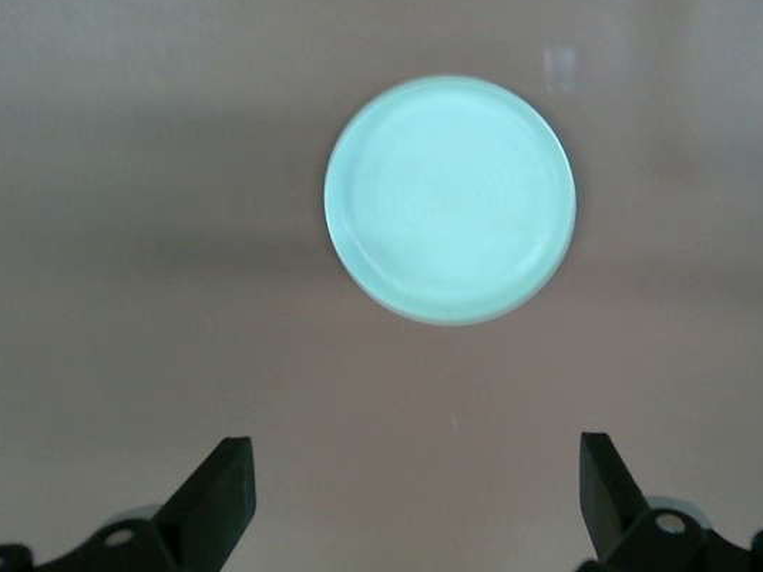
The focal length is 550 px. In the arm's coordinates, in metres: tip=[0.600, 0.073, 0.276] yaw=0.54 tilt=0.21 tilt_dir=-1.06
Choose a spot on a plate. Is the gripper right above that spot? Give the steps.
Plate: pixel (451, 194)
Where the gripper would land: (442, 211)
Gap right in the picture ≈ 0.008 m
Gap up in the picture ≈ 0.014 m
Picture right, in the arm's axes = (cos(yaw), sin(yaw)) = (cos(0.54), sin(0.54)) = (0.858, 0.514)
Picture up, in the arm's axes = (-sin(yaw), cos(yaw)) = (-0.514, 0.858)
Move = gap right × picture right + gap up × picture up = 0.008 × (0.858, 0.514) + 0.014 × (-0.514, 0.858) = (0.000, 0.016) m
New position = tip + move = (0.600, 0.073) + (0.000, 0.016) = (0.600, 0.089) m
Distance to move = √(0.000² + 0.016²) = 0.016 m
Lined up (within 0.02 m)? 0.016 < 0.02, so yes
